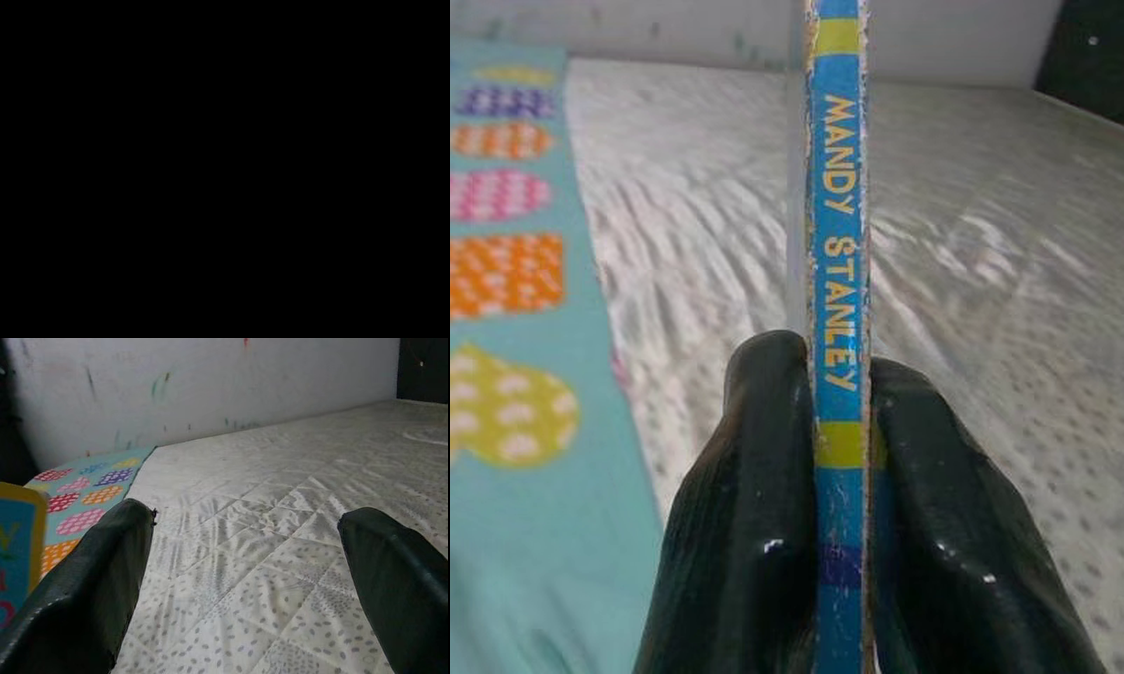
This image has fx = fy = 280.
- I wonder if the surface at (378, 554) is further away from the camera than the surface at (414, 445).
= No
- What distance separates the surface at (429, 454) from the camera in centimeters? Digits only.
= 73.1
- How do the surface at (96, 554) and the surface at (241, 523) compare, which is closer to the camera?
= surface at (96, 554)
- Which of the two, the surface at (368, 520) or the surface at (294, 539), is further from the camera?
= surface at (294, 539)
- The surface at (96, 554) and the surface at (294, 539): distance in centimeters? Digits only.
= 45.6
